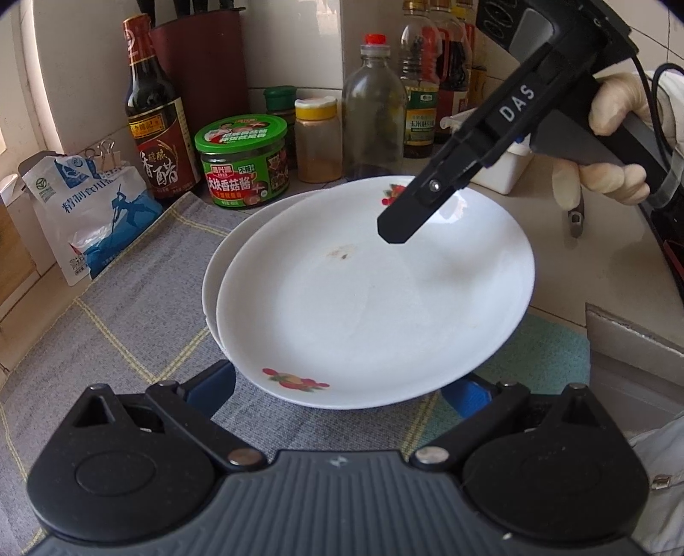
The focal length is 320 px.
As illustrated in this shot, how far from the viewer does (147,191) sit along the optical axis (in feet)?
0.944

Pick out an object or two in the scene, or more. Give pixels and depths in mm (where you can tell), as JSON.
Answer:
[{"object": "red cap", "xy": [375, 39], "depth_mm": 231}, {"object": "grey checked cloth", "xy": [128, 308], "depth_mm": 224}, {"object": "green-lidded glass sauce jar", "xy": [243, 162]}, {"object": "white-and-blue plastic salt bag", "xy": [86, 213], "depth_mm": 238}, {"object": "red label", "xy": [154, 128], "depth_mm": 261}]

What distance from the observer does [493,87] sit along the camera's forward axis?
20.77 inches

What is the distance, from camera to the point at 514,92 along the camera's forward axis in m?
0.092

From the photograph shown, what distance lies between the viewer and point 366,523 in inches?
1.67

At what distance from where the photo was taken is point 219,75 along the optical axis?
0.304m

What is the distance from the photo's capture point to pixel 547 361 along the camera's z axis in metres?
0.179

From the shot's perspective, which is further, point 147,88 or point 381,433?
point 147,88

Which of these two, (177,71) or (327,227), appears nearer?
(327,227)

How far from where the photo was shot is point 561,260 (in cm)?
25.4

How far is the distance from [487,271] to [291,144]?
283mm

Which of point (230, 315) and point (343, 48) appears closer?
point (230, 315)

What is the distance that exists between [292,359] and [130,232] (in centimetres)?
24.2

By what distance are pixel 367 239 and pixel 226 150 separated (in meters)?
0.171

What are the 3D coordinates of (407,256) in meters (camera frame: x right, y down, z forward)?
(0.043, -0.018, 0.195)

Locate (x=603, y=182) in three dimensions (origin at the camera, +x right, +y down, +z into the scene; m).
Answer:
(0.151, -0.059, 0.127)

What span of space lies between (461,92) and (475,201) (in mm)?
339

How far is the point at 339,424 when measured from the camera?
0.161 metres
